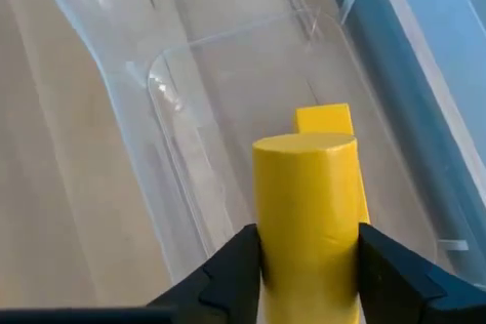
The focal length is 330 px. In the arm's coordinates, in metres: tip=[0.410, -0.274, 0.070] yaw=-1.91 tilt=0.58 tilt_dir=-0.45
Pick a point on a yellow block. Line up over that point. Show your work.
Yellow block: at (306, 171)
Where the gripper would land: (306, 238)
Error right in the picture ~ -0.005 m
Error up in the picture ~ 0.014 m
Picture right, in the arm's axes = (cos(yaw), sin(yaw)) = (cos(-1.91), sin(-1.91)) = (-0.333, -0.943)
Picture up, in the arm's axes = (-sin(yaw), cos(yaw)) = (0.943, -0.333)
Move = error right * picture right + error up * picture up = -0.005 * (-0.333, -0.943) + 0.014 * (0.943, -0.333) = (0.015, 0.000) m
Target = tip + move = (0.410, -0.274) + (0.015, 0.000) = (0.425, -0.274) m
Length of the move = sqrt(0.015**2 + 0.000**2) = 0.015 m
Lined up already (within 0.02 m)? 0.015 < 0.02, so yes
